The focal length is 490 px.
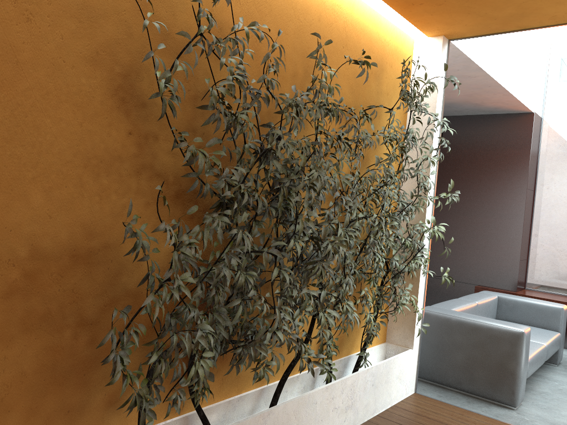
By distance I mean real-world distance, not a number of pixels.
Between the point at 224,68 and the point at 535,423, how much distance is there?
11.5ft

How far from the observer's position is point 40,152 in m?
1.84

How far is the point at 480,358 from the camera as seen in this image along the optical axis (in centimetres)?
415

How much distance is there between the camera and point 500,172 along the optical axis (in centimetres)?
673

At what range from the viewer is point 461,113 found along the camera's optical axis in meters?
6.98

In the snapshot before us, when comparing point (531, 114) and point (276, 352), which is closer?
point (276, 352)

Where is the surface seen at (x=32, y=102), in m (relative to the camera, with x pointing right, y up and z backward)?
(-0.92, 0.41, -1.80)

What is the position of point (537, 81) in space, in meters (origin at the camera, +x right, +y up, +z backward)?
(3.39, 1.75, -6.54)

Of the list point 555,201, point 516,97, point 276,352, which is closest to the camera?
point 276,352

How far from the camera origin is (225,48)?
2.31 metres

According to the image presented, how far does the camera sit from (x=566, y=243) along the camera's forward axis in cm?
662

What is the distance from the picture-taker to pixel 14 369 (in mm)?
1833

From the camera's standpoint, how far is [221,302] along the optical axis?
231 cm

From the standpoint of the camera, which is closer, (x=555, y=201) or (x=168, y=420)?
(x=168, y=420)

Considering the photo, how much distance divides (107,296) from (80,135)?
690mm

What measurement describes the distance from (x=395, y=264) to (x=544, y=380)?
8.22 ft

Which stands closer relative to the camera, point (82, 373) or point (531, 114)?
point (82, 373)

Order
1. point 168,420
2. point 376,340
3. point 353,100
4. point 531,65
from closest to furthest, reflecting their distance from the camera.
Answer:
point 168,420 < point 353,100 < point 376,340 < point 531,65

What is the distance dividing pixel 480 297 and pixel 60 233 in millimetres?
4709

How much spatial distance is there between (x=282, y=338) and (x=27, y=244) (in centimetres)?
110

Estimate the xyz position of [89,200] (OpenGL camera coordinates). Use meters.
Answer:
(-0.79, 0.05, -2.01)

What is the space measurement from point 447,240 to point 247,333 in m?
5.33

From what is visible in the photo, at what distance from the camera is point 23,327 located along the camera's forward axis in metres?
1.85
